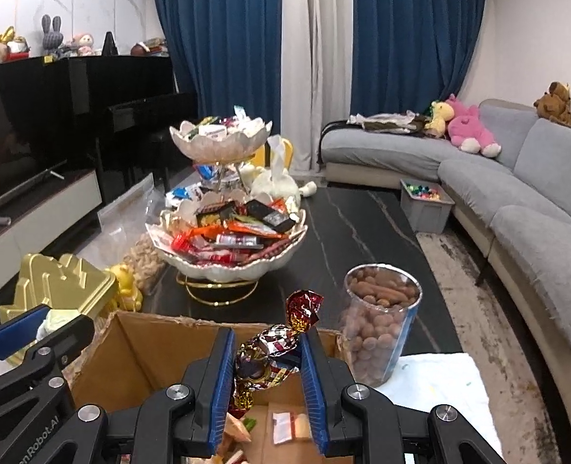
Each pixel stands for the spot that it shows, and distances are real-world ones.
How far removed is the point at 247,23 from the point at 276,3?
31.2 centimetres

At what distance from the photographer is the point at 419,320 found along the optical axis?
0.475 metres

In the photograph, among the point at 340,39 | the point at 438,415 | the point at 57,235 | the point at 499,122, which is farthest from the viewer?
the point at 340,39

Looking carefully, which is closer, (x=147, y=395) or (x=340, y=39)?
(x=147, y=395)

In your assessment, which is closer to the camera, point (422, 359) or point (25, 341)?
point (25, 341)

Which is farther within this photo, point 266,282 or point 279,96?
point 279,96

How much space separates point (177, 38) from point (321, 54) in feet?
4.272

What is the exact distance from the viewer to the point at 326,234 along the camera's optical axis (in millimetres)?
732

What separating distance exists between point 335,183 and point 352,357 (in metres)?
1.650

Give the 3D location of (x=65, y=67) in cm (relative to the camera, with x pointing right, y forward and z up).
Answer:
(-121.6, 116.5, 97.3)

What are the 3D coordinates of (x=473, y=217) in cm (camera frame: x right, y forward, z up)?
(90.8, 124.6, 8.4)

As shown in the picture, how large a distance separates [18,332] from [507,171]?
7.226 feet

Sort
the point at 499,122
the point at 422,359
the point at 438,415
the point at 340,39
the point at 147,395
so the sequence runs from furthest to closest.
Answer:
the point at 340,39 → the point at 499,122 → the point at 422,359 → the point at 147,395 → the point at 438,415

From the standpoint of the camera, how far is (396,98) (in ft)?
7.511

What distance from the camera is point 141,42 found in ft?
6.996

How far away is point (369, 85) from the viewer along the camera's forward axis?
2.267 m

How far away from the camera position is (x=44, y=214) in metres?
1.074

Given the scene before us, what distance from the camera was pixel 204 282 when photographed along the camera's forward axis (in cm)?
50.2

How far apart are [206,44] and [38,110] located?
1.549m

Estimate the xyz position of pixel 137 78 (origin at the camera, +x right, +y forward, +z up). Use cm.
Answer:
(-112.1, 191.5, 122.3)

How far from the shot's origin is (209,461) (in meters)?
0.214

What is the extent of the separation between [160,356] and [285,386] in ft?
0.472

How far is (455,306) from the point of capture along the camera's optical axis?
3.476 ft
